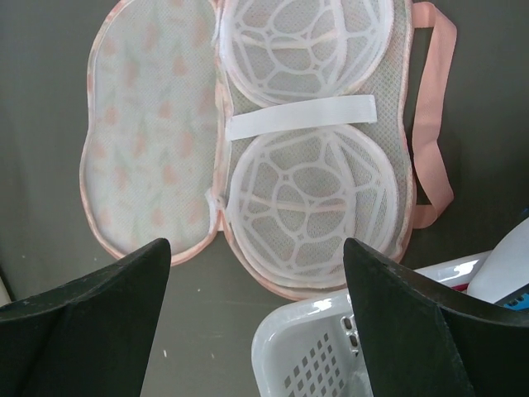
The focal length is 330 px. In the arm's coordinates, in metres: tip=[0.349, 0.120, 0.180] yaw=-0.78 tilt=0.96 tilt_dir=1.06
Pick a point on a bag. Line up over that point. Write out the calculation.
Bag: at (259, 132)
Spot straight below the gripper: (319, 229)
Offset right in the picture ≈ -0.054 m
Offset up in the picture ≈ 0.092 m
Picture right, in the arm's axes = (cos(yaw), sin(yaw)) = (cos(-0.78), sin(-0.78)) = (0.711, -0.703)
Picture up, in the arm's axes = (-sin(yaw), cos(yaw)) = (0.703, 0.711)
Move = offset right × picture right + offset up × picture up = -0.054 × (0.711, -0.703) + 0.092 × (0.703, 0.711) = (0.026, 0.103) m
New position = tip + move = (0.349, 0.120) + (0.026, 0.103) = (0.375, 0.223) m
Length of the move = √(0.026² + 0.103²) = 0.106 m
Lined up to begin with (within 0.02 m)? 0.106 ≥ 0.02, so no
